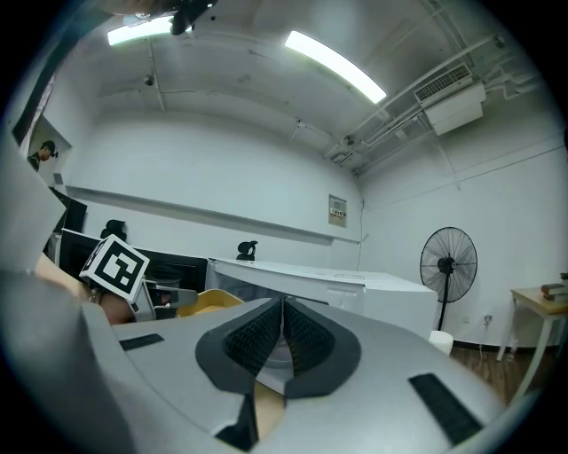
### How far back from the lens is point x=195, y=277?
Looks like 29.9 cm.

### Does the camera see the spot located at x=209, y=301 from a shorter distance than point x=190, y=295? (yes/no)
No

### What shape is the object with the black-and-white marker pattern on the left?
A cube.

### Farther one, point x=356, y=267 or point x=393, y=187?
Looks like point x=356, y=267.

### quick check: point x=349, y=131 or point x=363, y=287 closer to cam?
Looks like point x=363, y=287.

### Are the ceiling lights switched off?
No, they're on.

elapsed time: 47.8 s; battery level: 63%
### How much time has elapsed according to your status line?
The elapsed time is 47.8 s.

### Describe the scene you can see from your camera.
I see a white-walled room through a wide fisheye lens, with grey gripper parts and dark jaws in the foreground. A black standing fan and a wooden table are on the right, and a cube with a black-and-white marker is on the left. Lit strip lights, pipes and an air unit are up at the ceiling.

